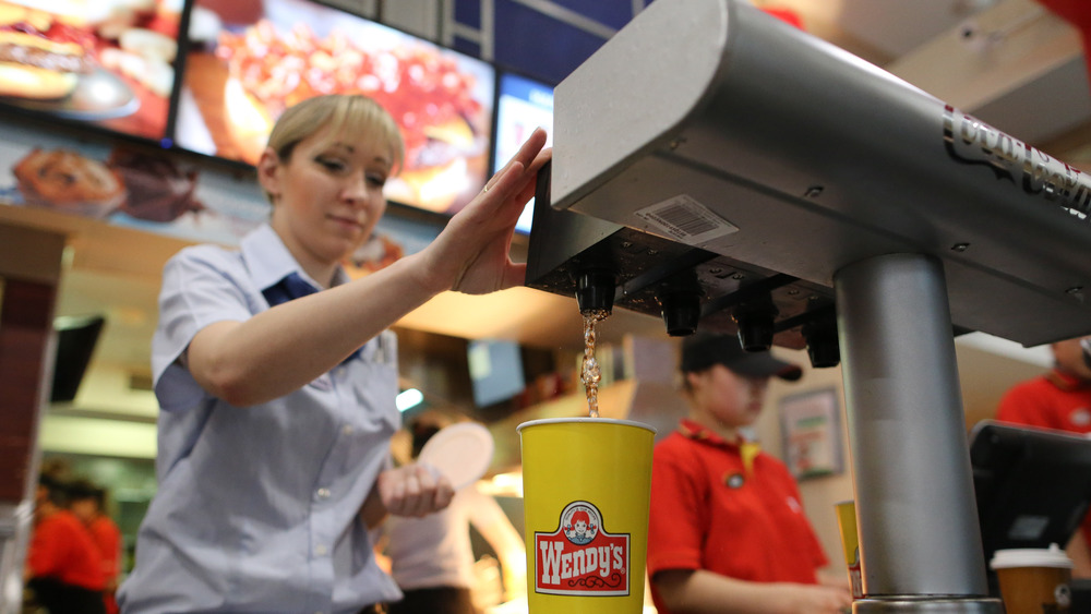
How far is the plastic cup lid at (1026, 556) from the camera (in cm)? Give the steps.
Endpoints: (989, 562), (1072, 561)
Actual size ≈ 8.3 cm
Size in pixels = sqrt((1072 - 989)^2 + (562 - 561)^2) = 83 px
Focal length ≈ 800 px
Distance = focal length * actual size / size in pixels = 800 * 8.3 / 83 = 80.0 cm
